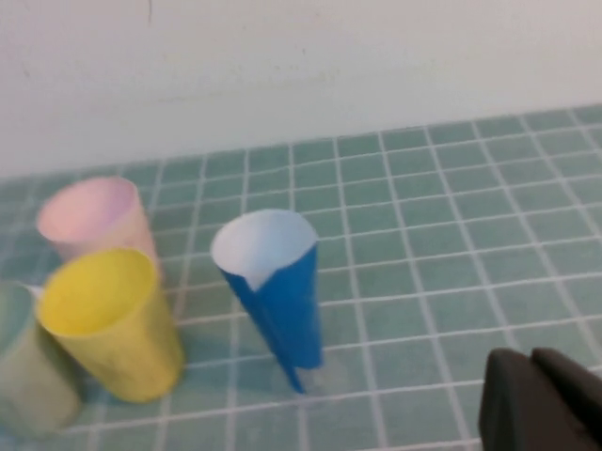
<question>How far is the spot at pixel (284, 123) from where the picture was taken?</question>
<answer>555 mm</answer>
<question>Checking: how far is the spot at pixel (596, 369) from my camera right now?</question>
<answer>332 mm</answer>
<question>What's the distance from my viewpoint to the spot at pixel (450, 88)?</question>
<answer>532 mm</answer>
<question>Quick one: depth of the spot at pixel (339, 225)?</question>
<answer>461 mm</answer>
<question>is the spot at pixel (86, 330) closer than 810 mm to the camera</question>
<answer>Yes</answer>
